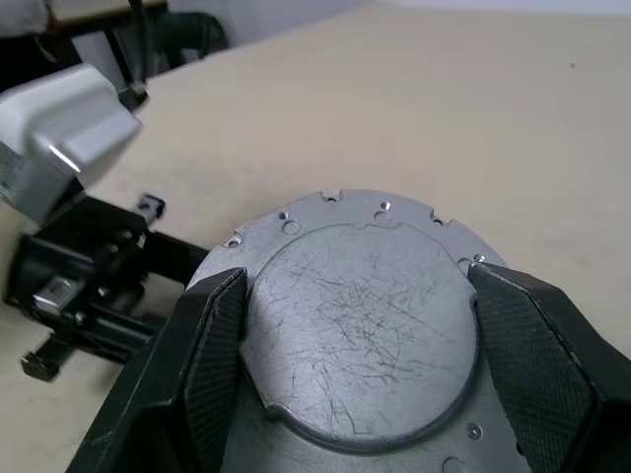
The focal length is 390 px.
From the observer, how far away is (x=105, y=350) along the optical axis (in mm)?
140

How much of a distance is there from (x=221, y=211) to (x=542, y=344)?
0.23m

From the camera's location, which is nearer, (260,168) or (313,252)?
(313,252)

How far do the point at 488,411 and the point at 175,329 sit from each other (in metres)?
0.07

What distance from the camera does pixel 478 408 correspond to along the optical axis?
0.08 meters

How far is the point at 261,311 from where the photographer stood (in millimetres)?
96

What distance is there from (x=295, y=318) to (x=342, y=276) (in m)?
0.02

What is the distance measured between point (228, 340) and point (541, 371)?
59 mm

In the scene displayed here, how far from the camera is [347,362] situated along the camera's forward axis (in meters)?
0.09

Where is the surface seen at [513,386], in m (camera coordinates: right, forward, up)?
(0.040, 0.077, -0.030)

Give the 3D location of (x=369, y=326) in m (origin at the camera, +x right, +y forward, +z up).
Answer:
(0.014, 0.092, -0.021)

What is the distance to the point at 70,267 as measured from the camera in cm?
13.8

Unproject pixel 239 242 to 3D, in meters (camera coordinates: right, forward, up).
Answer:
(-0.020, 0.111, -0.002)

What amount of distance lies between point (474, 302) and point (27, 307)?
15.1 cm

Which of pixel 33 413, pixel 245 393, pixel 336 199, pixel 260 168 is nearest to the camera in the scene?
pixel 245 393

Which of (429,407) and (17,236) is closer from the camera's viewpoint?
(429,407)

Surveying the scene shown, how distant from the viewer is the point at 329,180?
27.6 centimetres

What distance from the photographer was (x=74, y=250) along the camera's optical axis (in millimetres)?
138

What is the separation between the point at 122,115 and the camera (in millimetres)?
126

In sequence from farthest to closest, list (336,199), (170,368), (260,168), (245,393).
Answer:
(260,168) > (336,199) > (245,393) > (170,368)

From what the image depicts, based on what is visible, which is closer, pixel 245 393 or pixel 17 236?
pixel 245 393

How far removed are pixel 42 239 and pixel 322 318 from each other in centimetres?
11.0

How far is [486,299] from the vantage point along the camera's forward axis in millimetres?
91
